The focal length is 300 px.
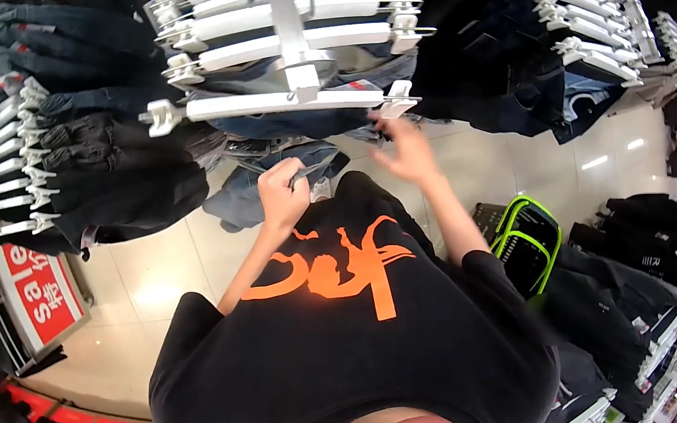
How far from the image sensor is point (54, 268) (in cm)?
117.6

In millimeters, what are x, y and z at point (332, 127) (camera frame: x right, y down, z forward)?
(-10, -165, 567)

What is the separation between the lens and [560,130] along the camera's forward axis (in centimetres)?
49.6

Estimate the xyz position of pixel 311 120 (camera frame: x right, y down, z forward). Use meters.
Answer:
(-0.051, -0.172, 0.543)

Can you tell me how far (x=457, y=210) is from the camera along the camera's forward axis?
1.355 feet

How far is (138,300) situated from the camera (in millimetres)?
1670

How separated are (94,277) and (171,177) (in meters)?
1.69

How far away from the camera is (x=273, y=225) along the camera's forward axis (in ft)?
1.26

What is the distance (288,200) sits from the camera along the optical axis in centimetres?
37.2

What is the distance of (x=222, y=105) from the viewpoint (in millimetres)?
259

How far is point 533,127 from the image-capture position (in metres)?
0.63

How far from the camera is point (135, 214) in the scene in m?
0.47

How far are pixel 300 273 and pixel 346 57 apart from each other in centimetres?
29.0

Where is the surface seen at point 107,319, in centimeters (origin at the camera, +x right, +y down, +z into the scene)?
(-181.8, 90.1, 171.5)

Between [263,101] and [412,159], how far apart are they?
233 mm

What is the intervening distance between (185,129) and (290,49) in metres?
0.71
